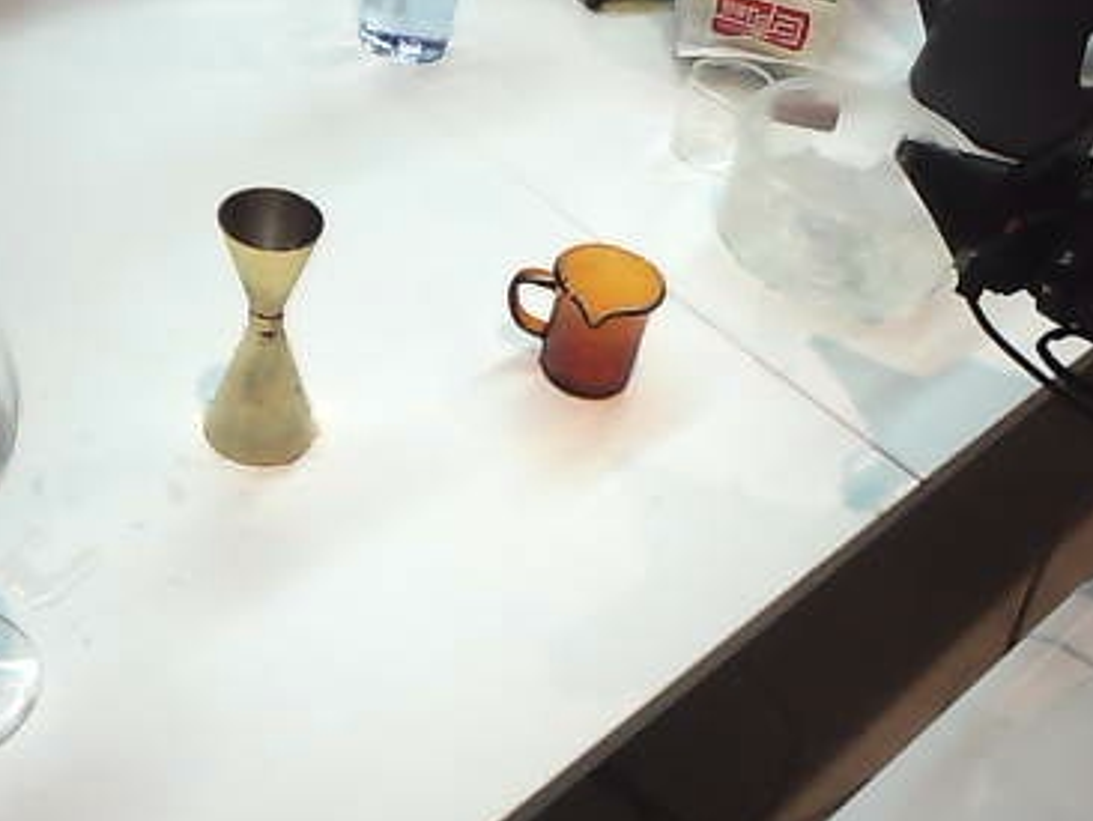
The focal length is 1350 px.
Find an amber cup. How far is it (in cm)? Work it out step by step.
Location: (604, 288)
Opposite edges: (549, 377), (606, 246)
Size in the image = √((606 - 549)² + (377 - 246)²) = 143 px
Actual size ≈ 7.5 cm
Depth = focal length · actual size / size in the image = 1350 · 7.5 / 143 = 70.8 cm
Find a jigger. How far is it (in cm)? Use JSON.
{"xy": [261, 422], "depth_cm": 61.6}
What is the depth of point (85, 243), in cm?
71.3
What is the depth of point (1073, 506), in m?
1.850
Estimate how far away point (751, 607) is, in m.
0.629
